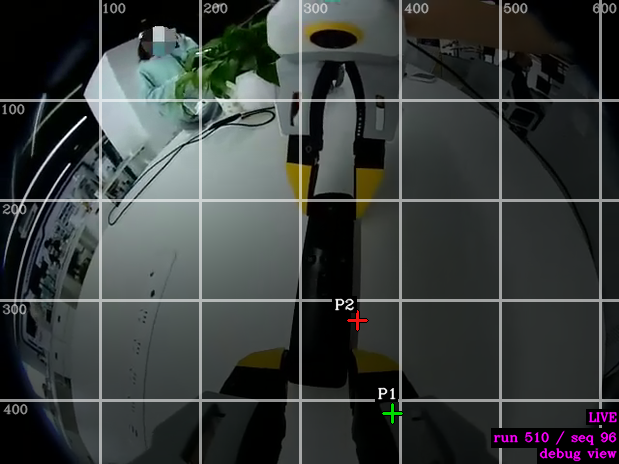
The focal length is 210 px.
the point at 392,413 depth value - 1.9 inches
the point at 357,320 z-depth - 5.5 inches
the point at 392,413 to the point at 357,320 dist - 3.6 inches
